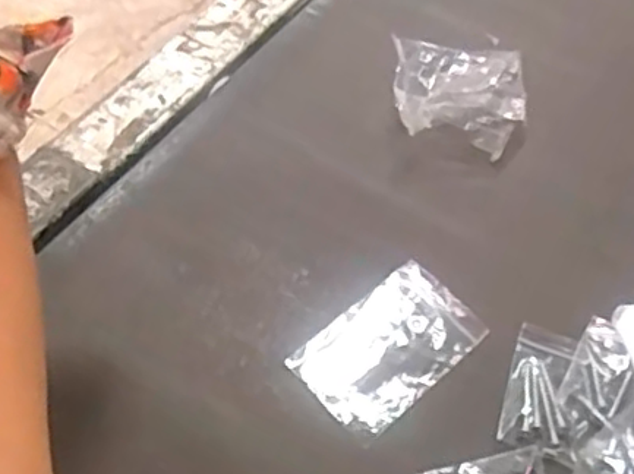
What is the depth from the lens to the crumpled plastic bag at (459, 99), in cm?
52.1
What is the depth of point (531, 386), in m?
0.408
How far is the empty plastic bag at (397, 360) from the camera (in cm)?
41.8
